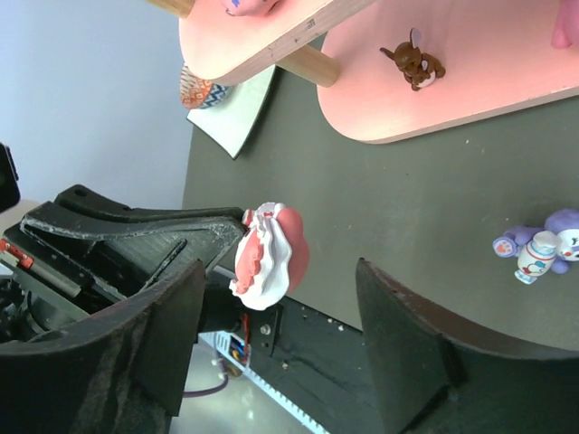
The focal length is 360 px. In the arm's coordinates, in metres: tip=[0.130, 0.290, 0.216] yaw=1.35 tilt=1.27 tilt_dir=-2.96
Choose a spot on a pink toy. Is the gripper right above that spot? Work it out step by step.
Pink toy: pixel (272, 258)
Spot straight below the gripper: (483, 279)
Offset right in the image ≈ -0.019 m
Offset up in the image ≈ 0.006 m
Image right, in the arm's axes = (cos(yaw), sin(yaw)) = (cos(1.35), sin(1.35)) = (0.219, 0.976)
Image up, in the arm's axes = (-sin(yaw), cos(yaw)) = (-0.976, 0.219)
Move = offset right × image right + offset up × image up = -0.019 × (0.219, 0.976) + 0.006 × (-0.976, 0.219) = (-0.010, -0.017) m
New position = tip + move = (0.130, 0.290) + (-0.010, -0.017) = (0.120, 0.273) m
Length of the move = √((-0.010)² + (-0.017)²) = 0.01972 m
Lined up (within 0.02 m)? 0.01972 < 0.02, so yes
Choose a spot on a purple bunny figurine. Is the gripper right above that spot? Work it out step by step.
Purple bunny figurine: pixel (549, 248)
Spot straight below the gripper: (483, 279)
Offset right in the image ≈ 0.057 m
Offset up in the image ≈ 0.016 m
Image right, in the arm's axes = (cos(yaw), sin(yaw)) = (cos(1.35), sin(1.35)) = (0.219, 0.976)
Image up, in the arm's axes = (-sin(yaw), cos(yaw)) = (-0.976, 0.219)
Move = offset right × image right + offset up × image up = 0.057 × (0.219, 0.976) + 0.016 × (-0.976, 0.219) = (-0.003, 0.059) m
New position = tip + move = (0.130, 0.290) + (-0.003, 0.059) = (0.127, 0.349) m
Length of the move = √((-0.003)² + 0.059²) = 0.059 m
Lined up (within 0.02 m)? 0.059 ≥ 0.02, so no
